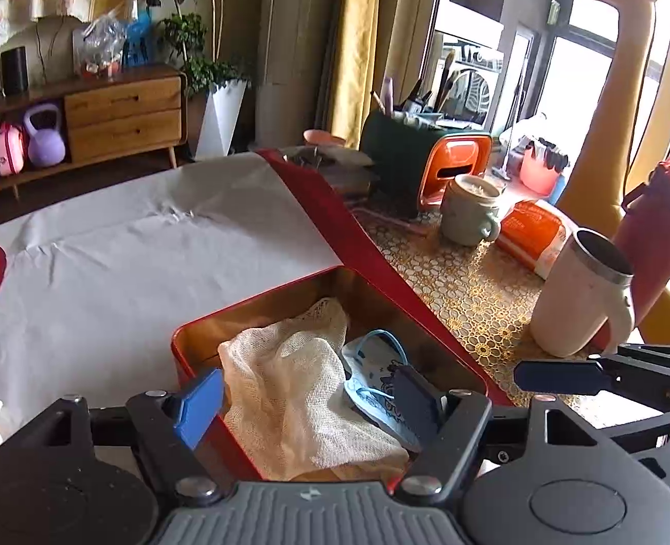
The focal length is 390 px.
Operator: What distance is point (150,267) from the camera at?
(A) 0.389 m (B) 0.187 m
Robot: (A)
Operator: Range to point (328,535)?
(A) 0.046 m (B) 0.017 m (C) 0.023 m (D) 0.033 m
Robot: (A)
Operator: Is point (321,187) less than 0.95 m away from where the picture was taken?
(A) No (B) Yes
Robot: (B)
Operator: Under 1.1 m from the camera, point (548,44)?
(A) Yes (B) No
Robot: (B)
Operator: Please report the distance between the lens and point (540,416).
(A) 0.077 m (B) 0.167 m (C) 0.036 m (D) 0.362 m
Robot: (A)
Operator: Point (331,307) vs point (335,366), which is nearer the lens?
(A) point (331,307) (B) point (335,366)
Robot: (B)
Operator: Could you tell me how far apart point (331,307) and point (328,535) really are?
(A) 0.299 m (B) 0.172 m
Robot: (A)
